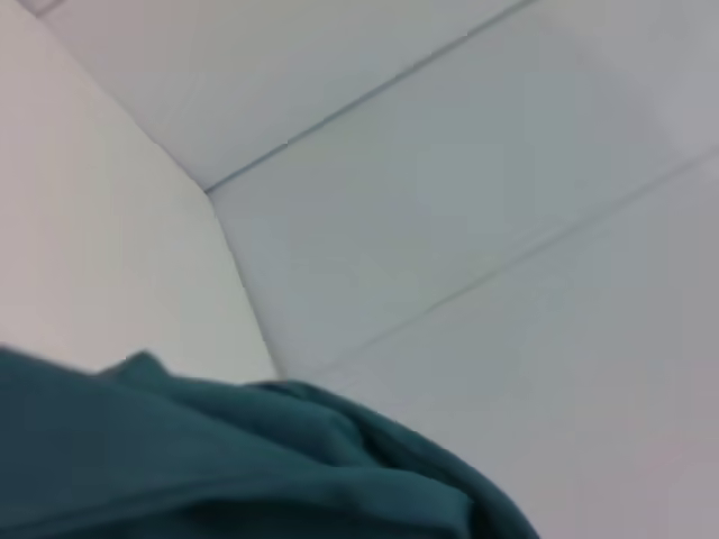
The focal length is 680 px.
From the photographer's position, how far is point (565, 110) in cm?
94.7

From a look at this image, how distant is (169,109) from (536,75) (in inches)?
20.48

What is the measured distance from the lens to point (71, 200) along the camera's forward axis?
0.61 m

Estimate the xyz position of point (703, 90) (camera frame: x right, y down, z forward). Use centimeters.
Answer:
(45.6, -23.9, 89.6)

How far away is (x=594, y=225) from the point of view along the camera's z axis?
860 mm

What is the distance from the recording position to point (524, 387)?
79.5 centimetres

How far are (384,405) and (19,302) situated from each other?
496mm

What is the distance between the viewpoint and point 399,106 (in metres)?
1.04

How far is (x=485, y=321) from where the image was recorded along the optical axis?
849 millimetres

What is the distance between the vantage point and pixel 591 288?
2.698ft

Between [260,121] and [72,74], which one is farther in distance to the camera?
[260,121]

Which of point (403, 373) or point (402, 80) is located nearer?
point (403, 373)

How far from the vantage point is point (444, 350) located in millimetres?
851

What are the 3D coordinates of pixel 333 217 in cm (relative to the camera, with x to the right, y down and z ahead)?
(-2.8, -8.4, 100.3)

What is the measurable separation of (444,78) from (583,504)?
0.63m

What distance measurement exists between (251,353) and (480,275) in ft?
1.01

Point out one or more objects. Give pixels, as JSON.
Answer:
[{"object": "shirt", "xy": [226, 460]}]

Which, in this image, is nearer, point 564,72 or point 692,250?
point 692,250
